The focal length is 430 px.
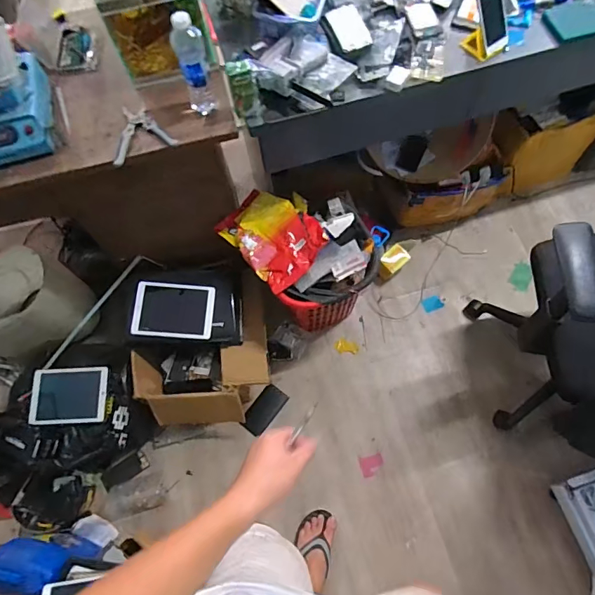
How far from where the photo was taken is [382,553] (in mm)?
1248

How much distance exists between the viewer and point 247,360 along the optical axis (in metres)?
1.333

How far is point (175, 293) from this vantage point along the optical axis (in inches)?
52.39

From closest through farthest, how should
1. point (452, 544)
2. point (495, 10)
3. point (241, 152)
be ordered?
point (495, 10) → point (452, 544) → point (241, 152)

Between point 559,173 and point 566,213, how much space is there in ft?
0.558

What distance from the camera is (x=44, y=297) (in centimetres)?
131.0

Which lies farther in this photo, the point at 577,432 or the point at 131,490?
the point at 131,490

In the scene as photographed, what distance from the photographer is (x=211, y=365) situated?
141.9 centimetres

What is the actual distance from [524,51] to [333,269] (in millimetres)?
710

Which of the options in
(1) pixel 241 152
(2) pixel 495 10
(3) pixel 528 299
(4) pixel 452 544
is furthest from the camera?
(1) pixel 241 152

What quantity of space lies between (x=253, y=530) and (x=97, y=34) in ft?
3.930

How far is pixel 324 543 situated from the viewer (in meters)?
1.241

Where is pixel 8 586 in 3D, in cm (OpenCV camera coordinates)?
(-67.9, 68.2, 100.1)

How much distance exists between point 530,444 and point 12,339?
175.3cm

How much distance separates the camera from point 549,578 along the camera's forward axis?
120.2 centimetres

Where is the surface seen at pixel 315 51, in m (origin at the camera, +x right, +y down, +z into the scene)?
(0.042, -0.576, 1.010)

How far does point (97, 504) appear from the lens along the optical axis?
1360mm

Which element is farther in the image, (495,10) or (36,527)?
(36,527)

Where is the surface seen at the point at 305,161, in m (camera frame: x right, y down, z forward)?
(0.029, -0.472, 1.493)

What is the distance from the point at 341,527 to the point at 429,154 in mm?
1233

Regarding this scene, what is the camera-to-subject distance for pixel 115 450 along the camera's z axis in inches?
52.47

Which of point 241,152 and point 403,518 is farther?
point 241,152

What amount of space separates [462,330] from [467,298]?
0.412ft
